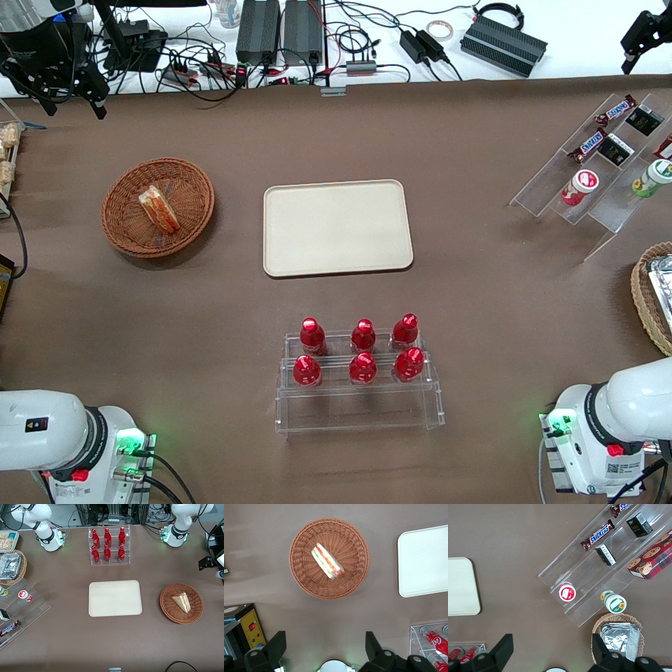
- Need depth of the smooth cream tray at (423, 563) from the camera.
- 54.8 cm.
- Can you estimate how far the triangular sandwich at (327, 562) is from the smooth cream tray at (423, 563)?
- 39.7 cm.
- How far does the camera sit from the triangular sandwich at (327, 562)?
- 44.9 cm.
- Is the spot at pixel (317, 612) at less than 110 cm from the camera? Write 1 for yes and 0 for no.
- 1
